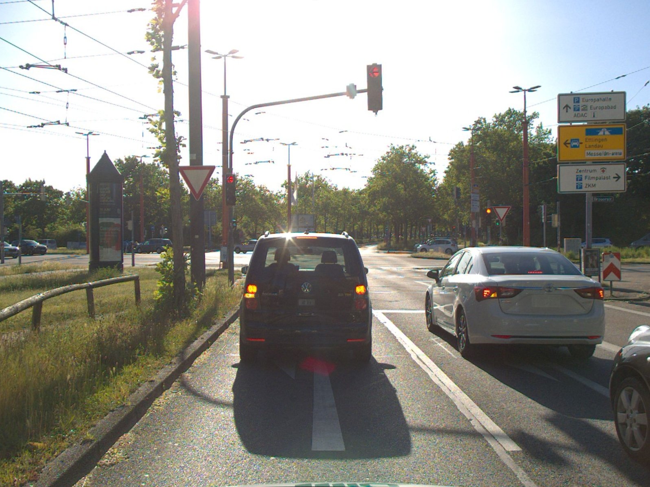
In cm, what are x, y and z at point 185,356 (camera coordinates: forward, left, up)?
(800, 171, -132)

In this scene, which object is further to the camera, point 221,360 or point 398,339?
point 398,339

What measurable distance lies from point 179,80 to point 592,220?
68.6 meters

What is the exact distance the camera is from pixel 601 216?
7314 centimetres

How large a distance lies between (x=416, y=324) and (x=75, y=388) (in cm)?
766

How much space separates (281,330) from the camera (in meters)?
7.93

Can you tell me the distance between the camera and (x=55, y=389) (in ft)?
19.5

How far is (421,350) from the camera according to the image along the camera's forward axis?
9.33 m

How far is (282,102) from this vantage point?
17.7 meters

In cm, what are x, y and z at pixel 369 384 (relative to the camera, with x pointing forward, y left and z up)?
(731, -49, -150)

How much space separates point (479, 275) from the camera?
8.84m

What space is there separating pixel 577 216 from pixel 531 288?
66188mm

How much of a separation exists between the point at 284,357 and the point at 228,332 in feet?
8.97

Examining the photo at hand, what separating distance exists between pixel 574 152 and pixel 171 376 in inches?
755

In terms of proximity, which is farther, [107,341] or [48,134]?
[48,134]

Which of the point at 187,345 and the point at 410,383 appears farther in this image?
the point at 187,345

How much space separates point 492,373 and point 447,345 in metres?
1.98

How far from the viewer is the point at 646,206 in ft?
218

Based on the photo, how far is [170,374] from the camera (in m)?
6.98

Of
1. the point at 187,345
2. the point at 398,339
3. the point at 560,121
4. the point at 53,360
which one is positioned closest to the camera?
the point at 53,360

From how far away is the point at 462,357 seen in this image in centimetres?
885

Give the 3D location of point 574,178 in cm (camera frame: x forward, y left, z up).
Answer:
(2257, -853, 211)

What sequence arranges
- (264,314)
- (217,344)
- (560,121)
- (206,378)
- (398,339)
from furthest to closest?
(560,121) > (398,339) > (217,344) > (264,314) > (206,378)
